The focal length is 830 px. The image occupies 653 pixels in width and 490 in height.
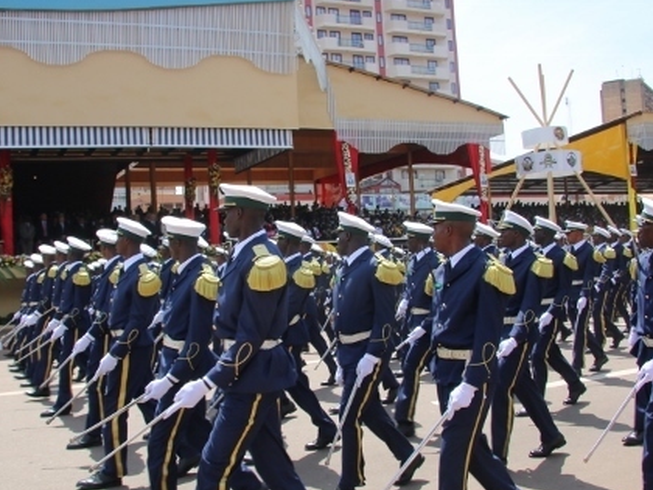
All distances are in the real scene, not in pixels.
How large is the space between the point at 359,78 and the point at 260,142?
370 centimetres

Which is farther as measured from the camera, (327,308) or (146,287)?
(327,308)

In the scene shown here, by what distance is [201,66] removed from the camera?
1991 cm

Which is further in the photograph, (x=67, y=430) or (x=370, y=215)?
(x=370, y=215)

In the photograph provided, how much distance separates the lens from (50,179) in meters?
25.7

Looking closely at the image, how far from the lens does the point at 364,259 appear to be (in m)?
5.92

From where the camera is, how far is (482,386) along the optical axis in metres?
4.35

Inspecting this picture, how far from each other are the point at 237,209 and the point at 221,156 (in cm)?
1904

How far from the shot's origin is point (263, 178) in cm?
3209

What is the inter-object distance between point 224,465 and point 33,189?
76.8 ft

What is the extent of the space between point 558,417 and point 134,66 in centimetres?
1452

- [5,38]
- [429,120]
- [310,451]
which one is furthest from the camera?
[429,120]

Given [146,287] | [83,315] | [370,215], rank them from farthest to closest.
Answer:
[370,215] → [83,315] → [146,287]

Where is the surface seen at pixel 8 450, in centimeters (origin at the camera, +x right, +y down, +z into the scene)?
(-275, 177, 704)

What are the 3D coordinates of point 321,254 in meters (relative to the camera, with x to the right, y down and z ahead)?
(-0.08, 0.14, 12.20)

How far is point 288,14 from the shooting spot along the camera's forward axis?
2066cm

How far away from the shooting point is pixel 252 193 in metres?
4.41

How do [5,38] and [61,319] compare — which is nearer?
[61,319]

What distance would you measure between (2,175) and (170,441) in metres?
15.8

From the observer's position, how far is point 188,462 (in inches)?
244

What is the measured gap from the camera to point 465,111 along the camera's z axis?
23.5 m

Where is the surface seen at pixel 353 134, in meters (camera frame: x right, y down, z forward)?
(0.71, -2.92, 22.12)

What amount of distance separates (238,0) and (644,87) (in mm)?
70158
